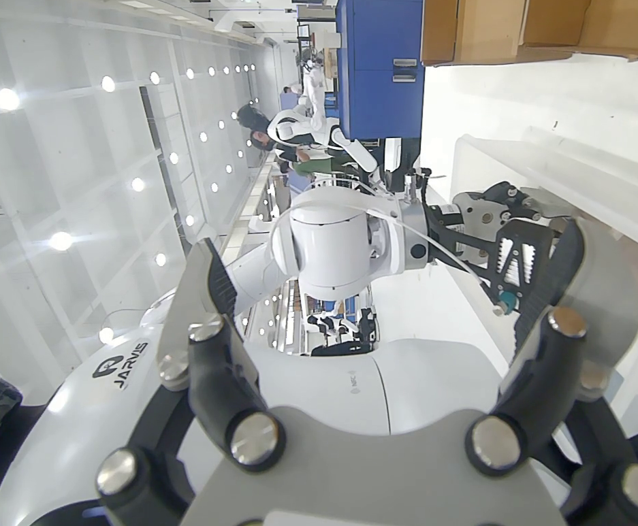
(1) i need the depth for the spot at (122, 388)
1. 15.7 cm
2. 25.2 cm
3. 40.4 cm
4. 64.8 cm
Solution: 3
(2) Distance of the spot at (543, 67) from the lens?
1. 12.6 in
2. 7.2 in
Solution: 1
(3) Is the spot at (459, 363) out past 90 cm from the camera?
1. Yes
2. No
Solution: 2
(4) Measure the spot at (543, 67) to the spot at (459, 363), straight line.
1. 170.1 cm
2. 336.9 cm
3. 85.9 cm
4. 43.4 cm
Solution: 4
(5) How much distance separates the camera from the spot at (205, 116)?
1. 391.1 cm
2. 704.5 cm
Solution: 2
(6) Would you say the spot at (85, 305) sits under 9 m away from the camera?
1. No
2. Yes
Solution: 2
